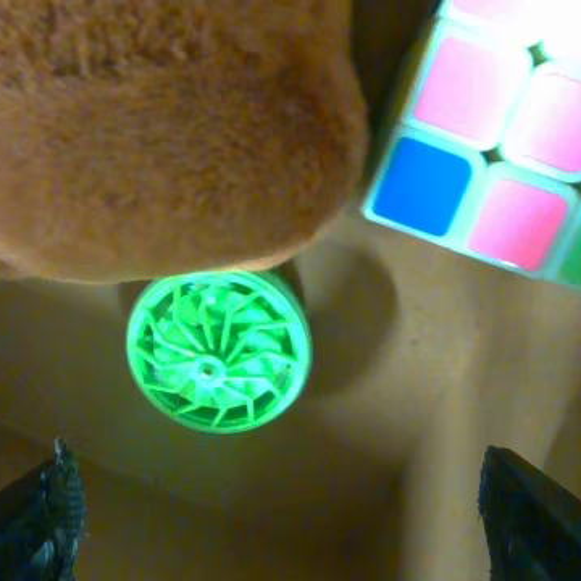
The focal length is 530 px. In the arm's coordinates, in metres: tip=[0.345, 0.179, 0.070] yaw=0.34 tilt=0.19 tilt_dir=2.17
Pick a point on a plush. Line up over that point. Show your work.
Plush: at (120, 139)
Spot straight below the gripper: (278, 368)
Offset right in the picture ≈ -0.027 m
Offset up in the picture ≈ 0.059 m
Picture right, in the arm's axes = (cos(yaw), sin(yaw)) = (cos(0.34), sin(0.34)) = (0.943, 0.333)
Picture up, in the arm's axes = (-sin(yaw), cos(yaw)) = (-0.333, 0.943)
Move = offset right × picture right + offset up × picture up = -0.027 × (0.943, 0.333) + 0.059 × (-0.333, 0.943) = (-0.045, 0.047) m
Target = tip + move = (0.345, 0.179) + (-0.045, 0.047) = (0.300, 0.226) m
Distance to move = √((-0.045)² + 0.047²) = 0.065 m
Lined up before the move (within 0.02 m)? 0.065 ≥ 0.02, so no
